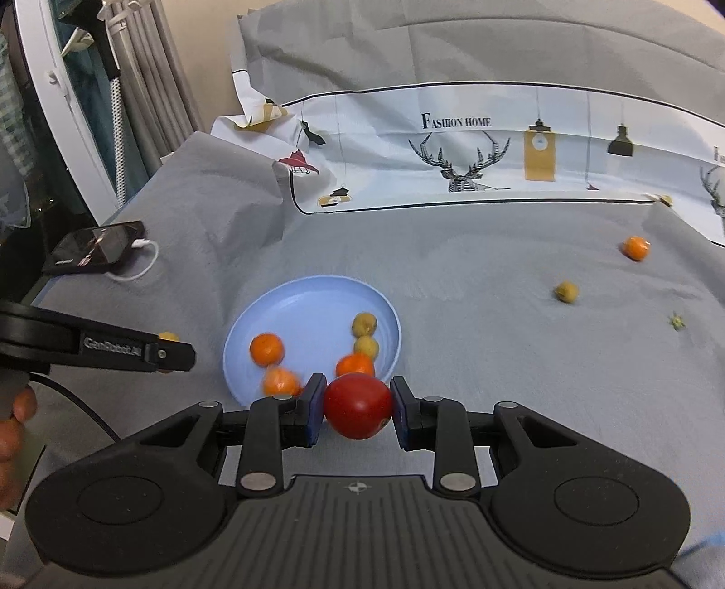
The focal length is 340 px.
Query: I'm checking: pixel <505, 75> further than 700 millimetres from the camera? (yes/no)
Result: no
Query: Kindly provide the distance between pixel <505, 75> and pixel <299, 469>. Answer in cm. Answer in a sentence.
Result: A straight line from pixel <505, 75> to pixel <299, 469> would be 64.9 centimetres long.
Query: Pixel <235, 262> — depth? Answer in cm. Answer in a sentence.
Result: Pixel <235, 262> has a depth from the camera of 44.8 centimetres.
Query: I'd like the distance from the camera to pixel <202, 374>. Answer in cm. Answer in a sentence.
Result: The z-distance from the camera to pixel <202, 374> is 34.1 centimetres.
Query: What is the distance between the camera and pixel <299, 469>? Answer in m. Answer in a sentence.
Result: Looking through the camera, pixel <299, 469> is about 0.285 metres away.
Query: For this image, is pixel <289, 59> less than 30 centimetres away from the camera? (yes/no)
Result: no
